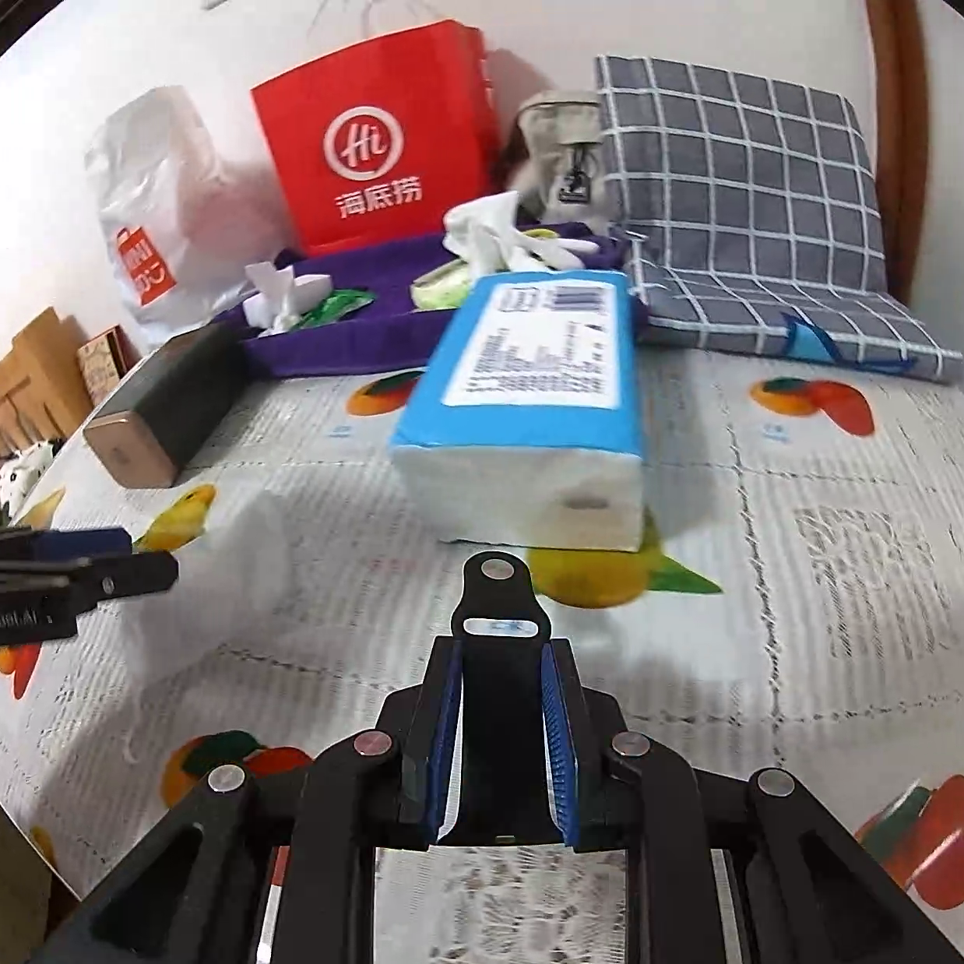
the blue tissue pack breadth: 9 cm
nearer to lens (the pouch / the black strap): The black strap
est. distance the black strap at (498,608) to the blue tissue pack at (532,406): 7 cm
